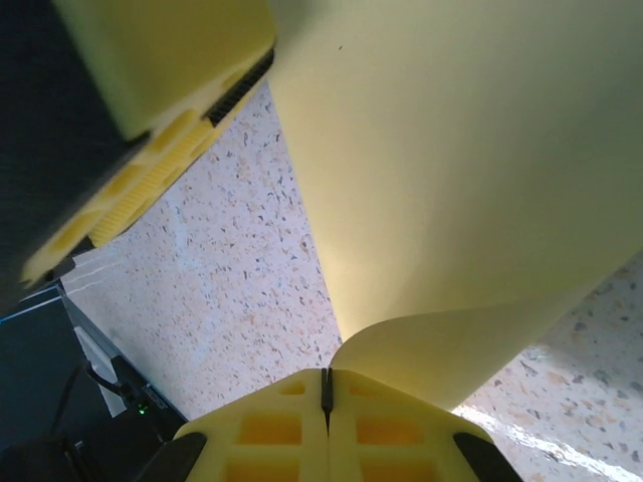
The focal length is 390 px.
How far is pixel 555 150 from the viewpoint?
74 millimetres

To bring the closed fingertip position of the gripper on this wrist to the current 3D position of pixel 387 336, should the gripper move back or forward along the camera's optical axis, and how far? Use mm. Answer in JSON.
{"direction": "forward", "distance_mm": 21}

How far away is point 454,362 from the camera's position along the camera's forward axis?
0.344ft

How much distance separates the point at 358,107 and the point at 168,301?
0.21m

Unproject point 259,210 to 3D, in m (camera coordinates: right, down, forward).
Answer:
(-0.024, -0.013, 0.149)

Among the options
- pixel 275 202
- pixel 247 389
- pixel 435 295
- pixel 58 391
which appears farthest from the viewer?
pixel 58 391

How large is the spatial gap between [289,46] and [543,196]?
77 mm

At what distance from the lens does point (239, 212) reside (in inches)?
6.24

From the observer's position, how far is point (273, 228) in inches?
5.77

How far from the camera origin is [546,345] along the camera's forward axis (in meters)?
0.09

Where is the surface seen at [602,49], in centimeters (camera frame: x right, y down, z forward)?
(4.6, -3.2, 6.4)

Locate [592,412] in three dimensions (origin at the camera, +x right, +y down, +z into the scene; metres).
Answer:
(0.061, 0.038, 0.088)

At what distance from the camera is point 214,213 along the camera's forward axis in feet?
0.57

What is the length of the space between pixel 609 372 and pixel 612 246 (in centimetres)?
2.9

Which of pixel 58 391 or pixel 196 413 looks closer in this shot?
pixel 196 413

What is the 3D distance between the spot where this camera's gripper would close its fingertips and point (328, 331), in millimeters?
54

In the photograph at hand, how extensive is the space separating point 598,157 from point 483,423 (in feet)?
0.26

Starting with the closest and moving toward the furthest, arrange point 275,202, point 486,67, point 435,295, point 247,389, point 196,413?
1. point 486,67
2. point 435,295
3. point 275,202
4. point 247,389
5. point 196,413

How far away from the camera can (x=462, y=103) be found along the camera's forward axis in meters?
0.08

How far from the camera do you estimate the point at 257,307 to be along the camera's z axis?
0.581 feet

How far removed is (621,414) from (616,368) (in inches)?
0.46

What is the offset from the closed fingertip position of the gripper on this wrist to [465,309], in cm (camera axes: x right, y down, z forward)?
(3.5, -1.8, 0.7)

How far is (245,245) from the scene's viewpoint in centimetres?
16.5

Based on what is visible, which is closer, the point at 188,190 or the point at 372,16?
the point at 372,16

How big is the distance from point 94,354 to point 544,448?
588 millimetres

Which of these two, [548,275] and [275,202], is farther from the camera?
[275,202]

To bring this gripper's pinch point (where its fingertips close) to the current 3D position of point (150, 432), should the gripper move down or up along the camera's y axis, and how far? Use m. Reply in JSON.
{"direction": "down", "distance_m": 0.137}
